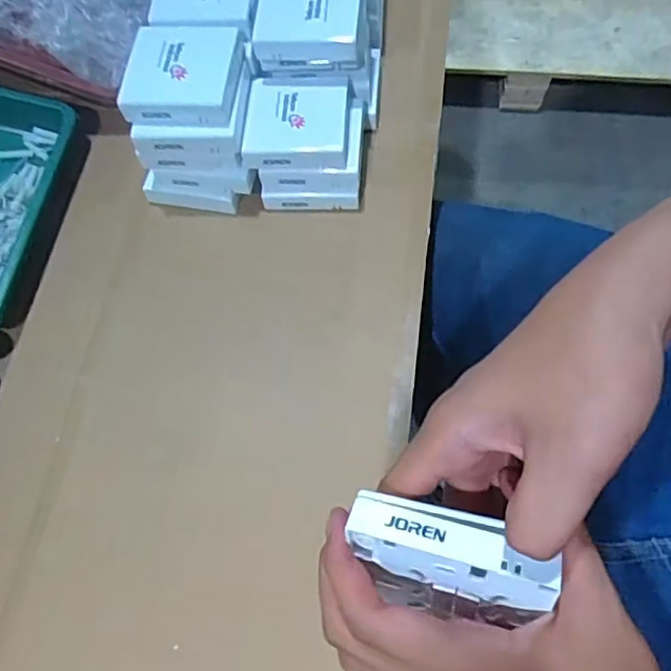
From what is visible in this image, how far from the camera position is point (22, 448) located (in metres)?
0.464

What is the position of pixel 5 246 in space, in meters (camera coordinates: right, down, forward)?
(-0.287, -0.077, 0.516)

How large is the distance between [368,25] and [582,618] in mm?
529

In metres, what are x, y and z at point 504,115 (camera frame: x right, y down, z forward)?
(0.422, -0.550, 1.482)

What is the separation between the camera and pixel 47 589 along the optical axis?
424 mm

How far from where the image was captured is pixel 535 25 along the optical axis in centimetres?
144.3

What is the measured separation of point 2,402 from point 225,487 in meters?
0.193

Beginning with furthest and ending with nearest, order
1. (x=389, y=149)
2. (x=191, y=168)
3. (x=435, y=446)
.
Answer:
(x=389, y=149)
(x=191, y=168)
(x=435, y=446)

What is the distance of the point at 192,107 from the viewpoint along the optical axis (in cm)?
45.8

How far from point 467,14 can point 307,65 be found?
1131 mm

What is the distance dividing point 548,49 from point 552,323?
4.695 feet

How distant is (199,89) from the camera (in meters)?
0.456

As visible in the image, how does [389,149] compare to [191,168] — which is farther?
[389,149]

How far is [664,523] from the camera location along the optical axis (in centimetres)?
36.5

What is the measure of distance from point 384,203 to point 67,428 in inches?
13.02

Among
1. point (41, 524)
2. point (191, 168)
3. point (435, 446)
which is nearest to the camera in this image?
point (435, 446)

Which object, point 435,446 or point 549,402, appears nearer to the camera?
point 549,402

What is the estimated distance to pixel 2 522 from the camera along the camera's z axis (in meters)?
0.442

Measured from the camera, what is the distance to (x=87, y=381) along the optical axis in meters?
0.488

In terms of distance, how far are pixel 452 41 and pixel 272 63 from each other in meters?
1.096

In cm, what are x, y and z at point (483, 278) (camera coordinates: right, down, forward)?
(13.2, -5.1, 52.8)

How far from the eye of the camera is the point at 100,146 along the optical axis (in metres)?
0.578

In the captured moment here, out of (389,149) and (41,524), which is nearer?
(41,524)
